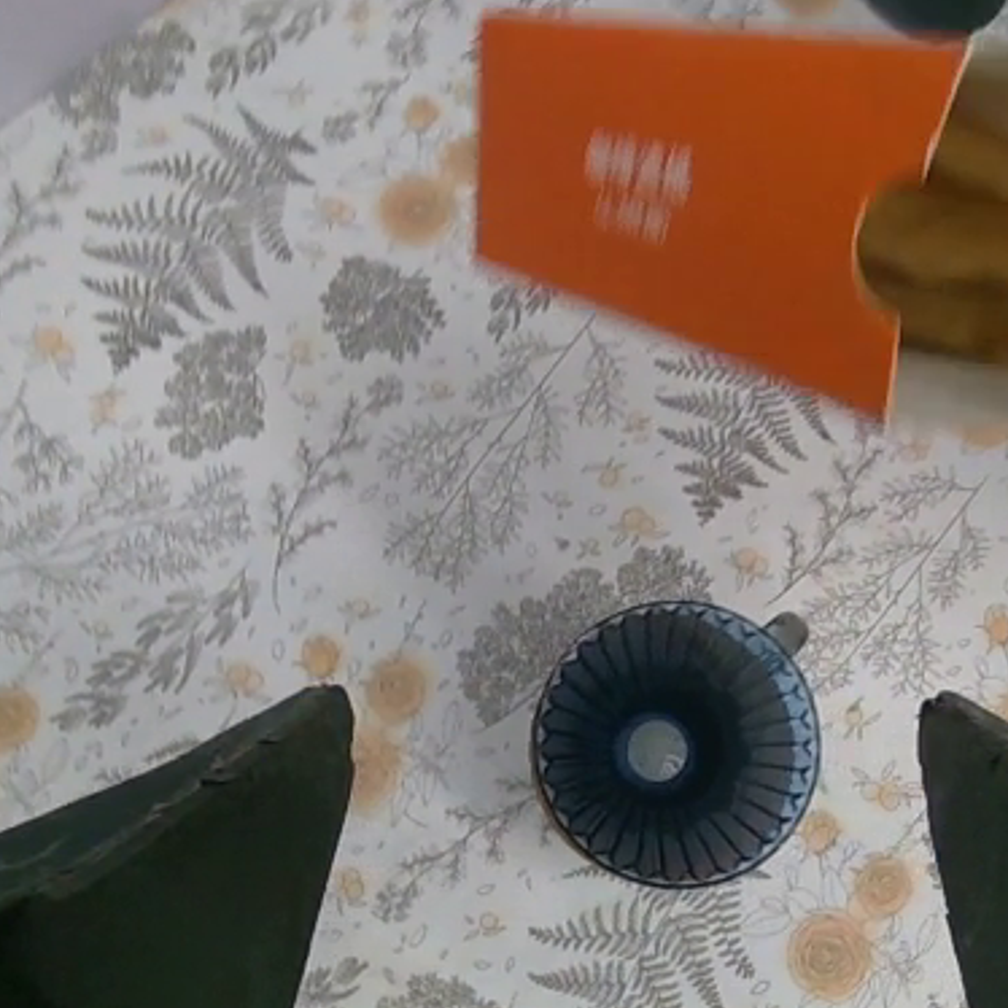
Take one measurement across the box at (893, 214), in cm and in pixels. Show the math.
Physical size ≈ 5.4 cm
Opposite edges: (879, 415), (906, 41)
Apparent size = sqrt((906 - 879)^2 + (415 - 41)^2) = 375 px
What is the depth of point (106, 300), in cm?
52.2
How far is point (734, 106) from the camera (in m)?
0.172
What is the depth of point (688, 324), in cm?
19.4
